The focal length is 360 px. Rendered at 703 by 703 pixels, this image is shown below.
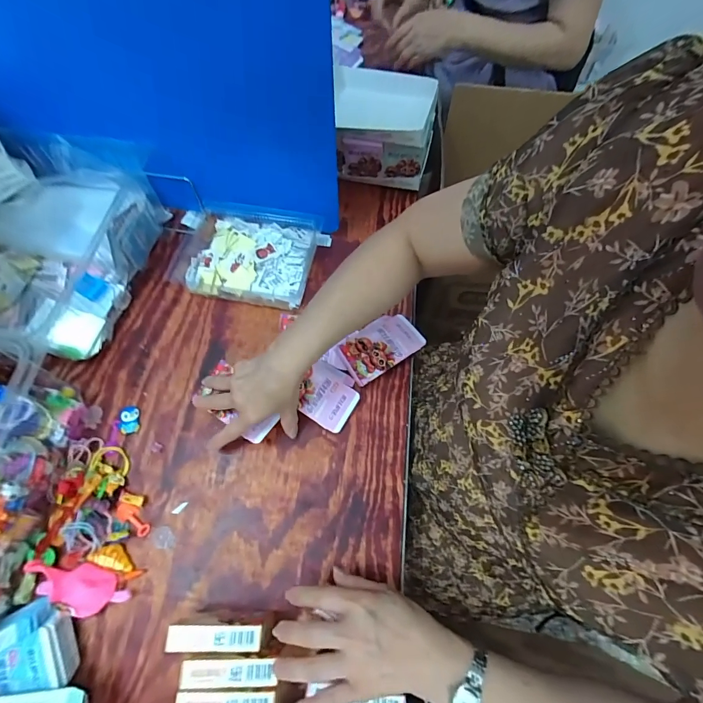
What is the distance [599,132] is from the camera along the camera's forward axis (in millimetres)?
208

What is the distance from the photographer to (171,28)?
1.297 ft

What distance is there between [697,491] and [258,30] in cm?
50.6

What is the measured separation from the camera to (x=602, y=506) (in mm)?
210

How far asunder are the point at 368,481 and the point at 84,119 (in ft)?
2.306

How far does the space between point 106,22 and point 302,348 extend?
429 millimetres

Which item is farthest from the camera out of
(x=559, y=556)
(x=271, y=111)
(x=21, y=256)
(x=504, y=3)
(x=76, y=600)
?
(x=504, y=3)

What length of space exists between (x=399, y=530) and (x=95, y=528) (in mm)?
369

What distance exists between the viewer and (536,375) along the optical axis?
24.3 centimetres

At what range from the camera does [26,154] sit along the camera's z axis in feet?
1.967

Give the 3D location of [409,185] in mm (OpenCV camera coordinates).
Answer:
(107, -306, 672)

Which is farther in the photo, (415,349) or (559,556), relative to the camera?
(415,349)

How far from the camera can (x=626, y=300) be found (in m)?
0.191

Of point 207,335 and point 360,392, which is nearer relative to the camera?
point 360,392

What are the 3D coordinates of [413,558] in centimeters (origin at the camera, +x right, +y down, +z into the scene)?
(8.8, 29.2, 51.5)

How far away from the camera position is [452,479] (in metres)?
0.411

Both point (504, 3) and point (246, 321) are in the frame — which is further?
point (504, 3)

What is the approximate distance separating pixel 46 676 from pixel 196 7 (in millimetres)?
683

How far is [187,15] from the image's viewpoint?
370mm

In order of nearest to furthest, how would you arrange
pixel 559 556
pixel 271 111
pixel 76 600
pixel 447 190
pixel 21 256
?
pixel 559 556 → pixel 447 190 → pixel 76 600 → pixel 271 111 → pixel 21 256

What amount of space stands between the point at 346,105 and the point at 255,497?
26.16 inches

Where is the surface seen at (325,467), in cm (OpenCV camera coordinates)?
(-3.4, 15.5, 48.5)

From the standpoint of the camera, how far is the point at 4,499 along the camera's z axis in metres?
0.411
